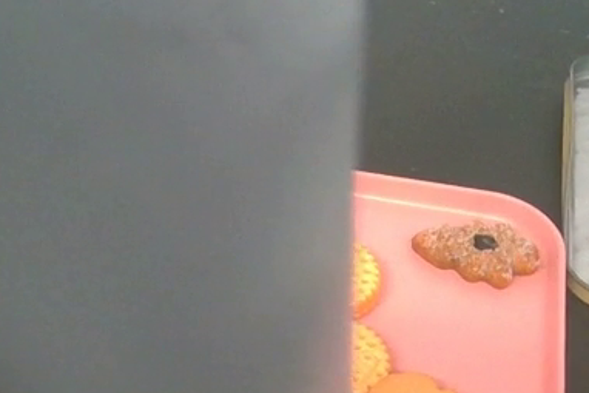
Would the pink tray at <471, 335> be on the right or left hand side of a person looking over the camera's shoulder?
right

If this photo were rotated 180 degrees, would the brown flower cookie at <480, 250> end up left of centre?
yes

